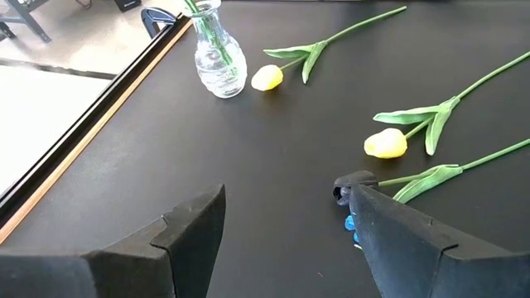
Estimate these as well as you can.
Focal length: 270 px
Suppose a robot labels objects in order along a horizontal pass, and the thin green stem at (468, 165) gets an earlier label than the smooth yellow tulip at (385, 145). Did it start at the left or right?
Right.
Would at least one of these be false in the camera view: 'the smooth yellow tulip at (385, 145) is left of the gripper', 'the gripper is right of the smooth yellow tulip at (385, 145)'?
Yes.
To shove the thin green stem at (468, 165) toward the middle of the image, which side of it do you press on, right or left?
Right.
